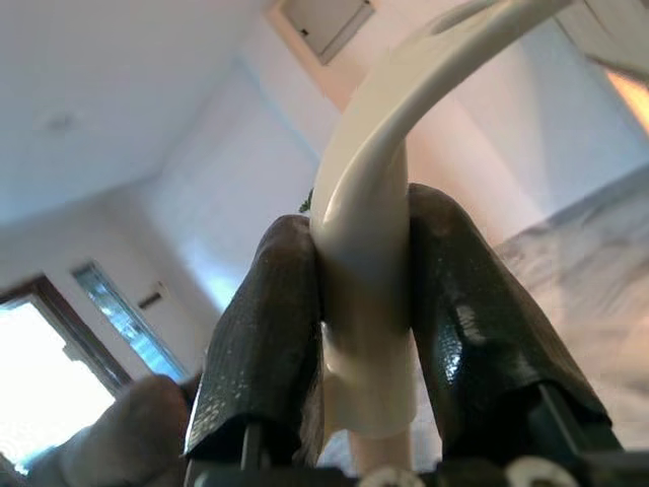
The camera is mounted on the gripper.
camera range to the surface at x=391, y=379: 9cm
the surface at x=394, y=457 depth (from camera): 10cm
lens-to-surface at x=386, y=371 distance: 9cm
farther target (the surface at x=383, y=170, the surface at x=395, y=367): the surface at x=395, y=367
the surface at x=368, y=370 z distance from camera: 9cm
